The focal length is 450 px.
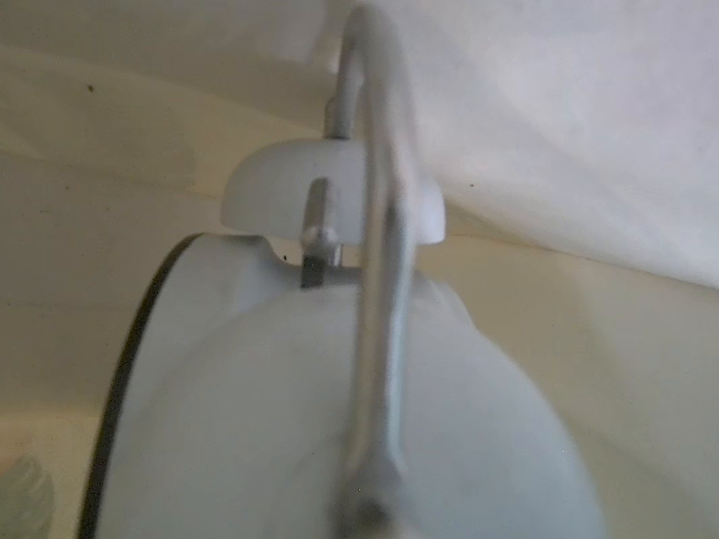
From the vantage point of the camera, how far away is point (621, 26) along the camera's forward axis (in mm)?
63

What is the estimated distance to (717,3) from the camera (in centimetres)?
5.9

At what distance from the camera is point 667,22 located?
0.062 metres

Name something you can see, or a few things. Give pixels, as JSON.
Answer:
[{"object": "pale grey twin-bell alarm clock", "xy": [346, 456]}]

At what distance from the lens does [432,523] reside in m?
0.056
